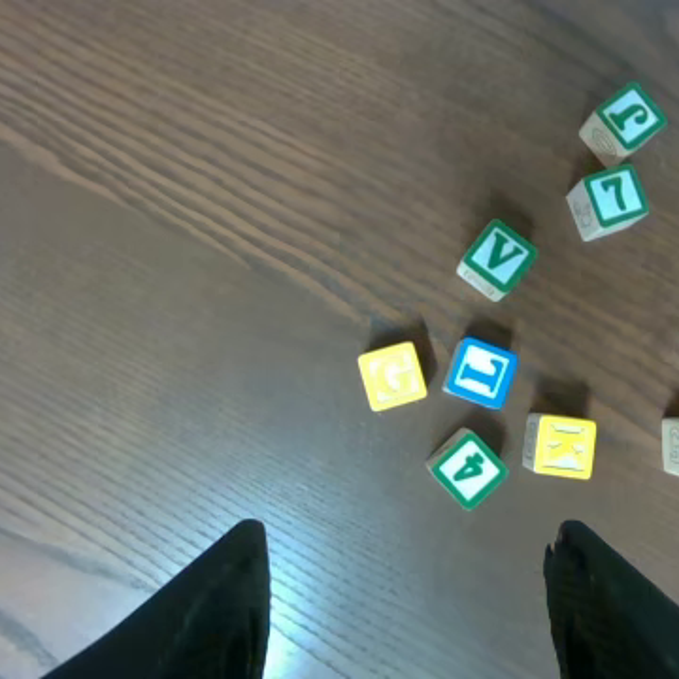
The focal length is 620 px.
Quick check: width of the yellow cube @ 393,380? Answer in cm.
around 2.9 centimeters
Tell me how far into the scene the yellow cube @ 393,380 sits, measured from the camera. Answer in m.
around 0.318 meters
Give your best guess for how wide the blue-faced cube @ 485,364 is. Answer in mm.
around 31 millimeters
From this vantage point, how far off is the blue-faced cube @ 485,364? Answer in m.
around 0.320 meters
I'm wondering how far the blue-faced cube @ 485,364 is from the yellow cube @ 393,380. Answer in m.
around 0.049 meters
